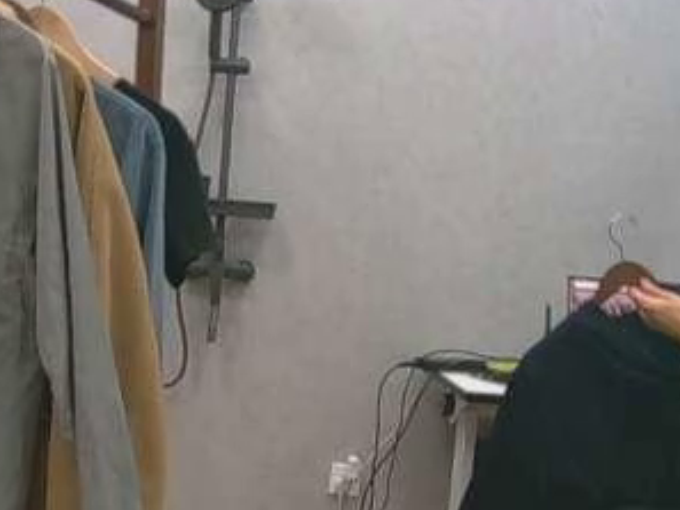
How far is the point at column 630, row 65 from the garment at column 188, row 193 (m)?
1.6 m

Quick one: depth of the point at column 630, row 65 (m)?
2.5 m

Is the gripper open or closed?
No gripper can be seen, so it isn't possible to tell.

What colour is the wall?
Grey

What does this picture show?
Clothes hang on the left in front of a plain grey wall, while a hand on the right holds a dark garment on a hanger near a small table with cables.

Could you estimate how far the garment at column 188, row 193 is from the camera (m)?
1.2 m

